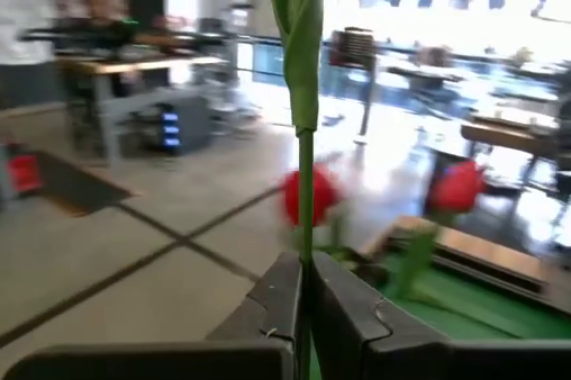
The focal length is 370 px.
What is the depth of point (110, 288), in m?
1.820
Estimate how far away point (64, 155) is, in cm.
328.6
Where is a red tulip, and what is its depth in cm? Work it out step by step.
Position in the image: (459, 189)
Edges: (445, 211), (473, 162)
Apparent size = √((473 - 445)² + (211 - 162)²) = 56 px
Actual size ≈ 4.6 cm
Depth = focal length × actual size / apparent size = 370 × 4.6 / 56 = 30.4 cm
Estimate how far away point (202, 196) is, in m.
2.776
